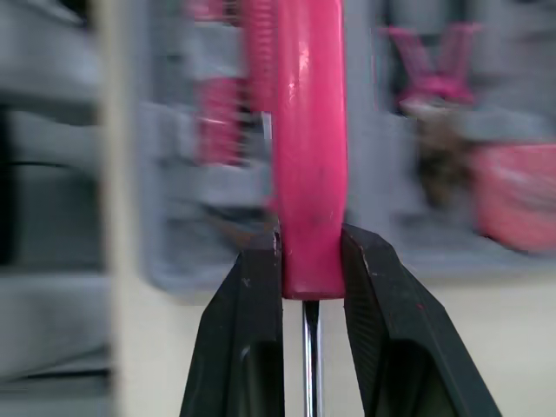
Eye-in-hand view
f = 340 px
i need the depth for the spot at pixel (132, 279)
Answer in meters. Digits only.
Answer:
0.186
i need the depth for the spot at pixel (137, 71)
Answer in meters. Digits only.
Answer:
0.186
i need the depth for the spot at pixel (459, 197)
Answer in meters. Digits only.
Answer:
0.180
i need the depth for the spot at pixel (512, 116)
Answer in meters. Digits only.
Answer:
0.184
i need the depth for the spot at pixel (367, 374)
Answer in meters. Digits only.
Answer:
0.067
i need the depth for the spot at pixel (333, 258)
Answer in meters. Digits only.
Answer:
0.089
